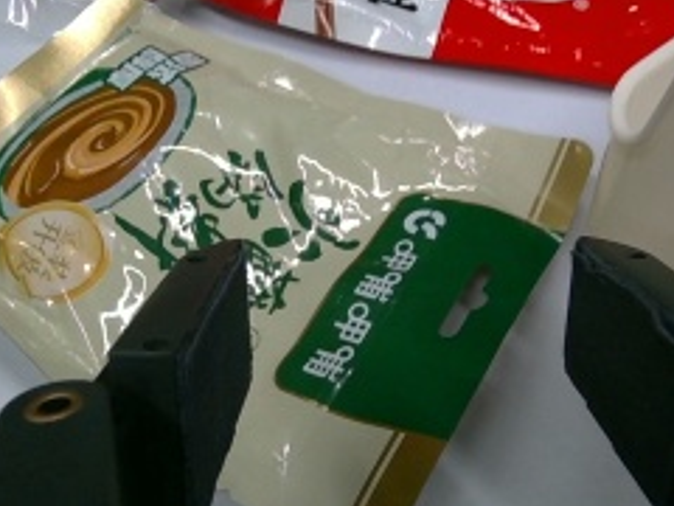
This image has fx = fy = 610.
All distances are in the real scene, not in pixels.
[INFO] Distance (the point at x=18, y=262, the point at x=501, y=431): 0.129 meters
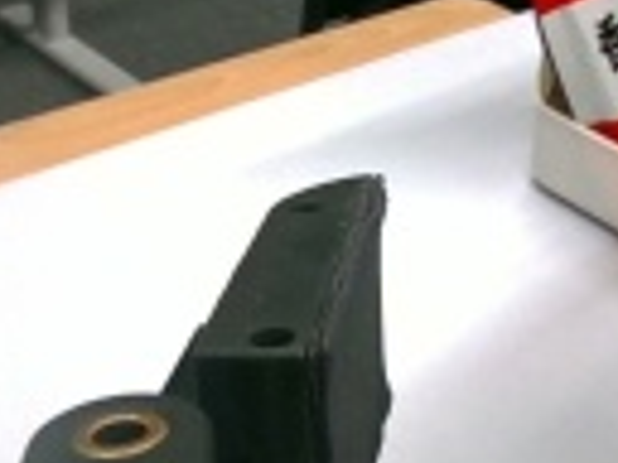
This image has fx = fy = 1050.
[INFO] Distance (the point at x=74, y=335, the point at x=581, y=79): 0.251 meters
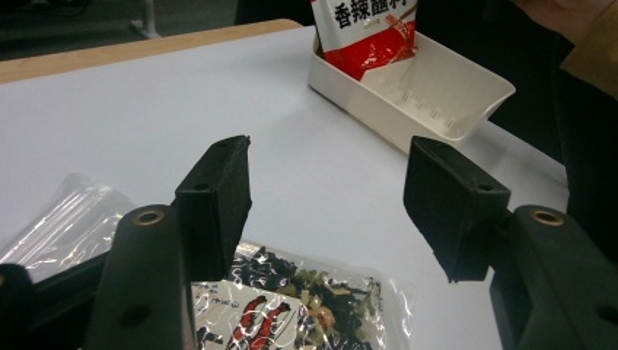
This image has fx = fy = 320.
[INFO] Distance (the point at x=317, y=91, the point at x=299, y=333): 0.325 meters
